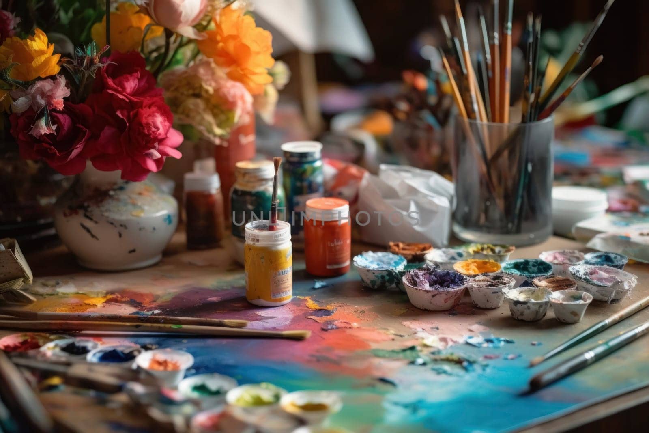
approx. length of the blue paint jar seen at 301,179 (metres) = 0.092
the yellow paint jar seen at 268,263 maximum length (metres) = 0.073
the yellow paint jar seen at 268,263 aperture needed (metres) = 0.041
